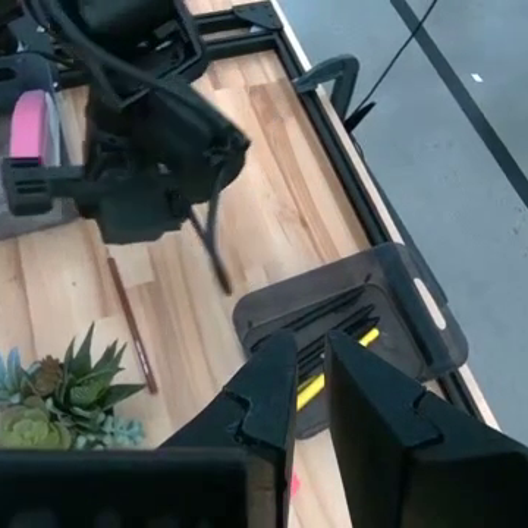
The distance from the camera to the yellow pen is 48.4 cm.
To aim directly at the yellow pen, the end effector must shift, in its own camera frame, down.
